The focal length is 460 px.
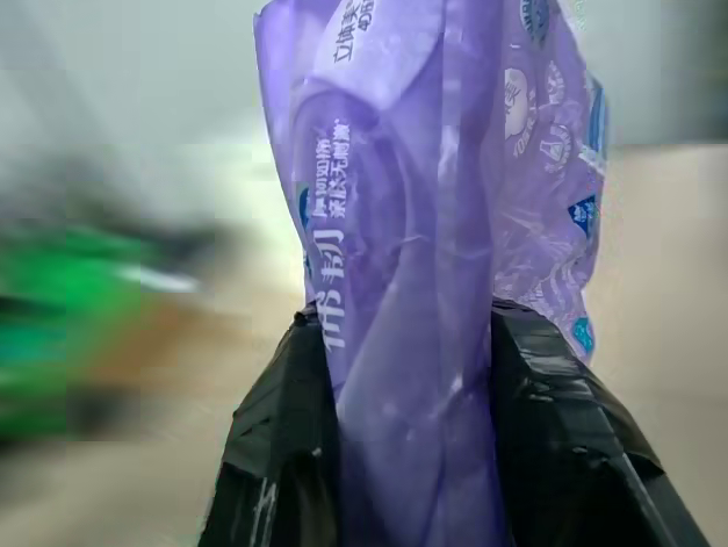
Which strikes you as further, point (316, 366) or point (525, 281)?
point (525, 281)

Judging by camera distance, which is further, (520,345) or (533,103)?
(533,103)

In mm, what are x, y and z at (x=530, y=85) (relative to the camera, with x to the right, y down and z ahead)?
(39, -44, 106)

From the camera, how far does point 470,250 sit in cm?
6.3

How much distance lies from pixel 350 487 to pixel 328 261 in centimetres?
3.2

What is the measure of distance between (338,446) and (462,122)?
4.7cm

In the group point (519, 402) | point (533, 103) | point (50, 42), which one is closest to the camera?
point (519, 402)

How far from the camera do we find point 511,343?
0.066m

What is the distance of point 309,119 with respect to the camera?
0.069 m

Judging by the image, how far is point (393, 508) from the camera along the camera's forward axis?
6.3cm

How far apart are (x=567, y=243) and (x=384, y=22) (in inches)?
3.60

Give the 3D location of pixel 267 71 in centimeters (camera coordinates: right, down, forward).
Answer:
(-1.8, -3.8, 8.5)

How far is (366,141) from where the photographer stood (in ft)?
0.211

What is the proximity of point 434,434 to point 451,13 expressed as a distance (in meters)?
0.057

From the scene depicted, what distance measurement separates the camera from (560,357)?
6.3cm

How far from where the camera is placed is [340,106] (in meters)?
0.066

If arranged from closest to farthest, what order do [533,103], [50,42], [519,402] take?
[519,402], [533,103], [50,42]

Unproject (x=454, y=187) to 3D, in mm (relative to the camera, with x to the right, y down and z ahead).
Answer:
(12, -12, 62)

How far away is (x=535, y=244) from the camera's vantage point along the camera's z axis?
12.3 cm

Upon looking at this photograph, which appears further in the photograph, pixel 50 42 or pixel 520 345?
pixel 50 42

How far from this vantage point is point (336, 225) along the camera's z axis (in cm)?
6.6
